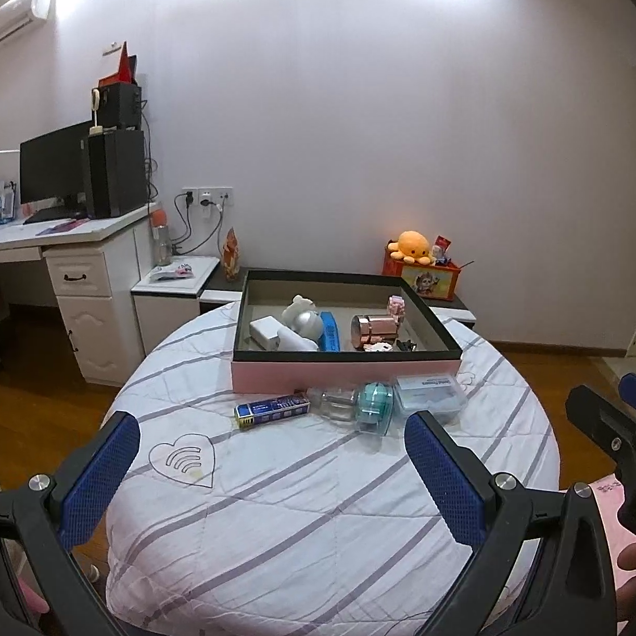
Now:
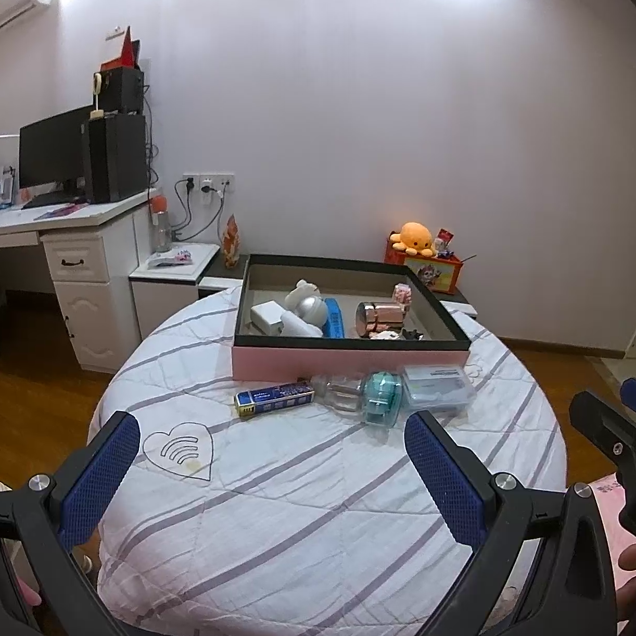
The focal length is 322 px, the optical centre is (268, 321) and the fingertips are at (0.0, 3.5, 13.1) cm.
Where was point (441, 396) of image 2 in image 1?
[433, 404]
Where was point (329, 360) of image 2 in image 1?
[324, 372]
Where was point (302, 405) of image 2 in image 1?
[299, 416]
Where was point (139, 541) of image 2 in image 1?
[146, 545]
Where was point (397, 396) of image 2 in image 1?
[389, 406]
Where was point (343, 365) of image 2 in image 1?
[337, 377]
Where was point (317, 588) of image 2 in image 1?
[313, 587]
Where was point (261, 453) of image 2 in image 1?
[260, 461]
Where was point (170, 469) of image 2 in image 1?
[175, 478]
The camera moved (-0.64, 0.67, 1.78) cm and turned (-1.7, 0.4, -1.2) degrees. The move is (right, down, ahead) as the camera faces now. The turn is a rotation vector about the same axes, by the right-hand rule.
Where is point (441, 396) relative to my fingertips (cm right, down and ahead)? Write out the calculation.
In image 1: (433, 404)
Lens distortion: too large to triangulate
Estimated depth: about 29.6 cm
Right of the camera: about 18.2 cm
Down from the camera: about 7.9 cm
From the fingertips = (right, down, depth) - fingertips = (18.2, 7.9, 29.6) - (0.0, 3.5, 13.1) = (18.2, 4.4, 16.5) cm
Between the fingers? no
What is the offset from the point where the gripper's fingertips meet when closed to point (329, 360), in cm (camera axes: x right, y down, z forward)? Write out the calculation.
In image 1: (324, 372)
Lens distortion: too large to triangulate
Estimated depth: about 33.3 cm
Right of the camera: about 6.4 cm
Down from the camera: about 4.2 cm
From the fingertips = (right, down, depth) - fingertips = (6.4, 4.2, 33.3) - (0.0, 3.5, 13.1) = (6.4, 0.7, 20.2) cm
Between the fingers? no
